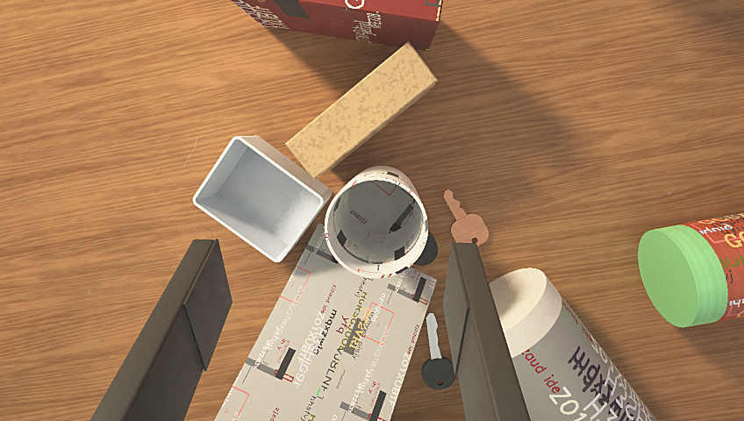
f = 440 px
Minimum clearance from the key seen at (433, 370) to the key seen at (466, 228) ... 5 cm
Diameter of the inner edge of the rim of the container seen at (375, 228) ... 5 cm
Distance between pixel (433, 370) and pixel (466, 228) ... 10 cm
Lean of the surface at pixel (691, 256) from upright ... 49 degrees
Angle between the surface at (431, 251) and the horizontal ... 0 degrees
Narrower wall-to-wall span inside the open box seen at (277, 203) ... 5 cm
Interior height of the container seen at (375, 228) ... 8 cm
